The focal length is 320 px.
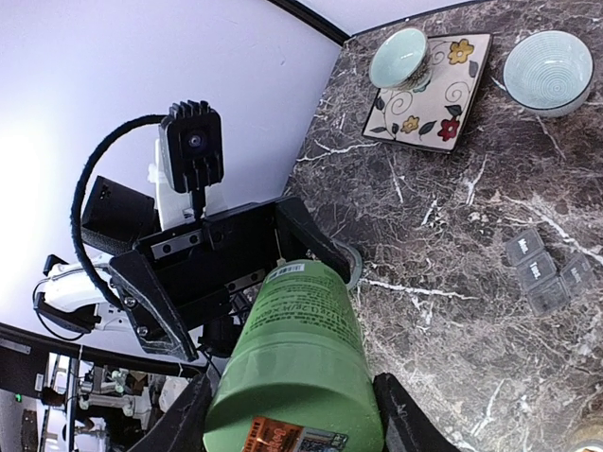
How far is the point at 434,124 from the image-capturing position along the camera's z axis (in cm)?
43.4

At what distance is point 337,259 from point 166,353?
0.357 ft

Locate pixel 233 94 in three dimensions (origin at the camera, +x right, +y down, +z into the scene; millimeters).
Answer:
(-158, -308, 704)

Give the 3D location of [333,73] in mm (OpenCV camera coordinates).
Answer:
(82, -379, 743)

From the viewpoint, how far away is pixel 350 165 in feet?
1.93

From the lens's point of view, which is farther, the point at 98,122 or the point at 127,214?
the point at 98,122

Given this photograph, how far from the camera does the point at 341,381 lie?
7.2 cm

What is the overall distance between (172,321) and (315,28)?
0.84m

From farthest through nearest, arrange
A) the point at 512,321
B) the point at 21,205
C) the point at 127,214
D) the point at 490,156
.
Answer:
the point at 21,205, the point at 490,156, the point at 512,321, the point at 127,214

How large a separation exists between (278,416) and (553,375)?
30.7cm

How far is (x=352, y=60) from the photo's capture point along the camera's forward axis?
2.258 ft

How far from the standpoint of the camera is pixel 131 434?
8.968 ft

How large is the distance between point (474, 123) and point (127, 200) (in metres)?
0.42

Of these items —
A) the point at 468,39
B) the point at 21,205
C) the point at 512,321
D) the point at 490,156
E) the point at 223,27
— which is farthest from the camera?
the point at 223,27

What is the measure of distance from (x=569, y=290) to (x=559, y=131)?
0.18 m

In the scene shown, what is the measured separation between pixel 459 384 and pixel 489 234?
173mm

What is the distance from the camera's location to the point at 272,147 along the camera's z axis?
0.78 metres

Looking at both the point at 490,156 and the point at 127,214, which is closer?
the point at 127,214

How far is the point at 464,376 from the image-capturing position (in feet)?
0.99

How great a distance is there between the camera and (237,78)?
698 mm

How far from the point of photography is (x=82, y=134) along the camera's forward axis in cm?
56.4

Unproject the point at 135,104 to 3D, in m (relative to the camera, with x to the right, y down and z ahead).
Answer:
(-0.357, -0.264, 0.606)

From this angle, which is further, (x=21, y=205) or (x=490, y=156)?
(x=21, y=205)
